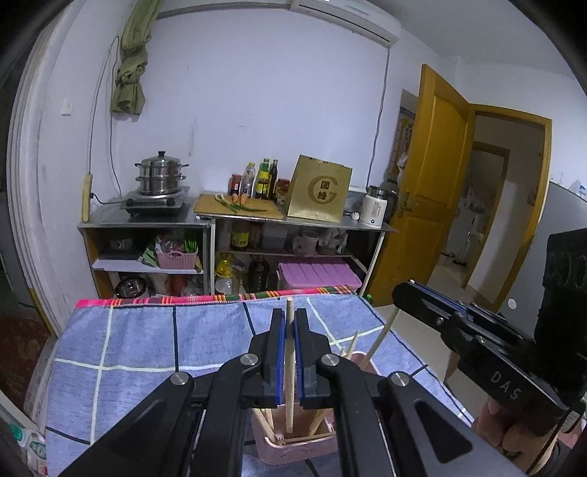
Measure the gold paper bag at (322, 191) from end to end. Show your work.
Physical span ≈ 30.6 cm
Edges: (289, 184), (346, 197)
Apparent span = sqrt((346 - 289)^2 + (197 - 184)^2) = 58 px
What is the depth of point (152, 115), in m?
1.007
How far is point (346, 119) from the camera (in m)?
1.361
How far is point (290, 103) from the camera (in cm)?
122.6
